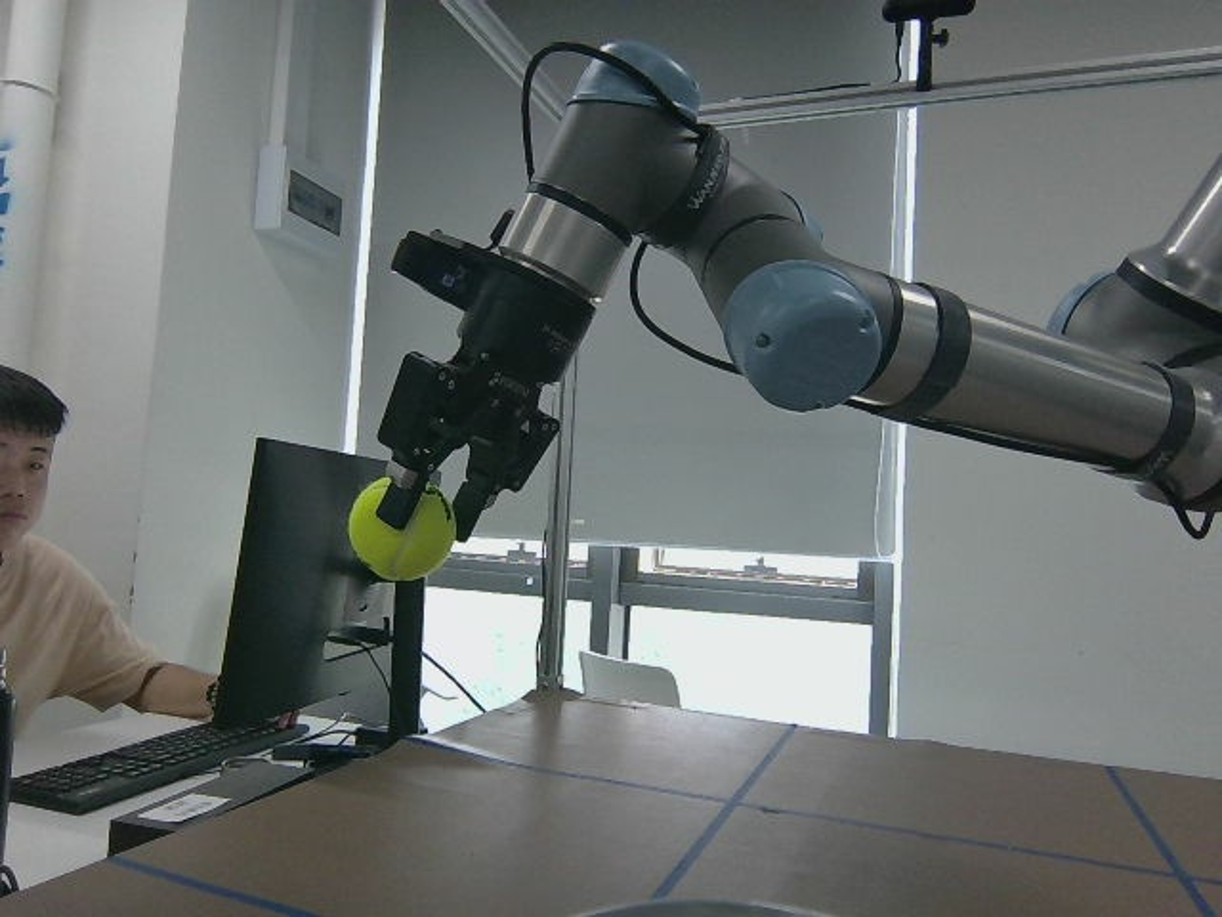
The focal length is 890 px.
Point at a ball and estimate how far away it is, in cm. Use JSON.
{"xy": [409, 553], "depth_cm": 55.6}
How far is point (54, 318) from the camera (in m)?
2.213
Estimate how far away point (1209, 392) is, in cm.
58.0
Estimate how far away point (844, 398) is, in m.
0.489
